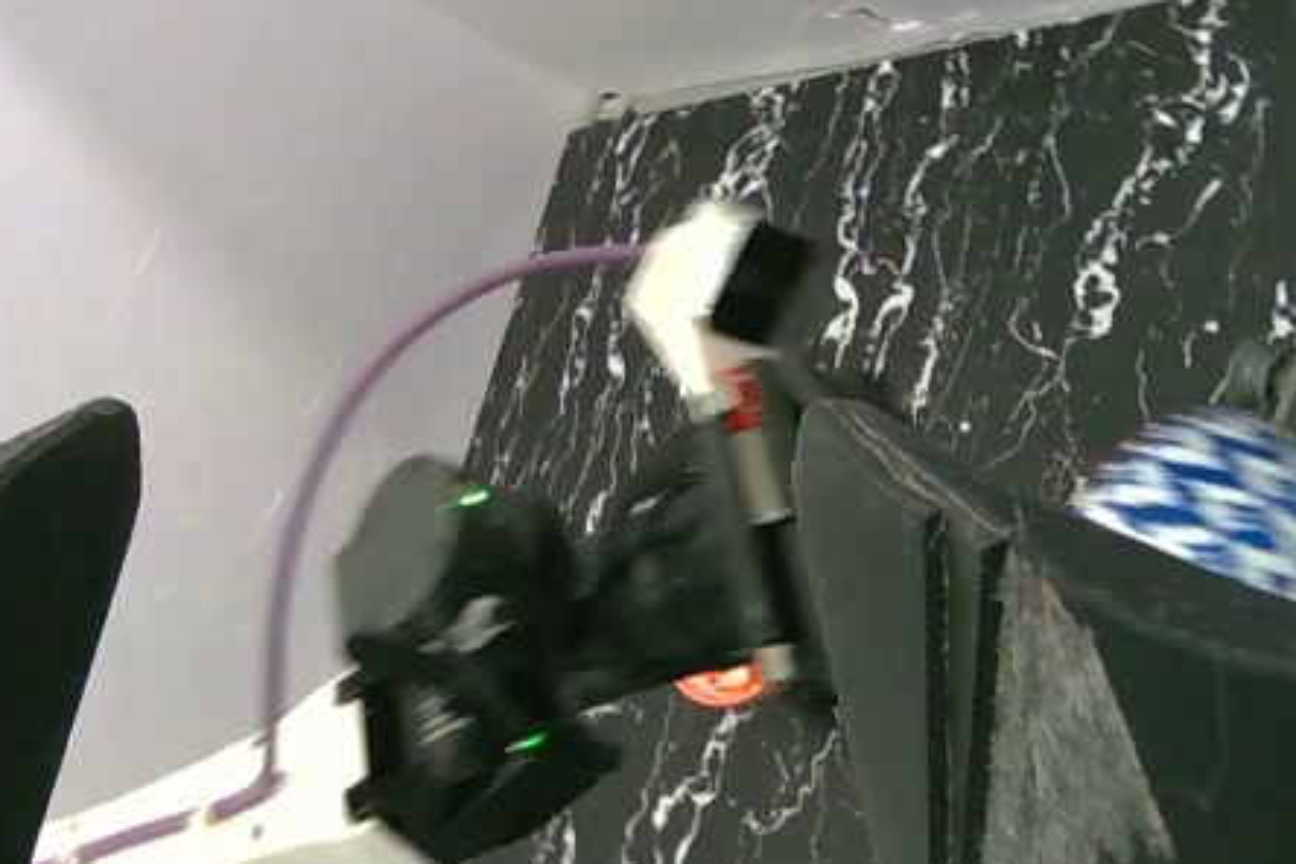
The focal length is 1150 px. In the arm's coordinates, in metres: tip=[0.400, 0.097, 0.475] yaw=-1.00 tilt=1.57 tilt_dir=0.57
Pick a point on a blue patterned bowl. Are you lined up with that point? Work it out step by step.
Blue patterned bowl: pixel (1218, 491)
Spot straight below the gripper: right of the picture
Offset right in the picture ≈ 0.012 m (measured parallel to the ground, though from here the point appears left of the landing spot)
Offset up in the picture ≈ 0.059 m
Picture right, in the arm's axes = (cos(yaw), sin(yaw)) = (cos(-1.00), sin(-1.00)) = (0.540, -0.841)
Picture up, in the arm's axes = (-sin(yaw), cos(yaw)) = (0.841, 0.540)
Move = offset right × picture right + offset up × picture up = 0.012 × (0.540, -0.841) + 0.059 × (0.841, 0.540) = (0.056, 0.022) m
Goal = tip + move = (0.400, 0.097) + (0.056, 0.022) = (0.456, 0.119) m
Length of the move = √(0.056² + 0.022²) = 0.060 m
Lined up (within 0.02 m)? 0.060 ≥ 0.02, so no
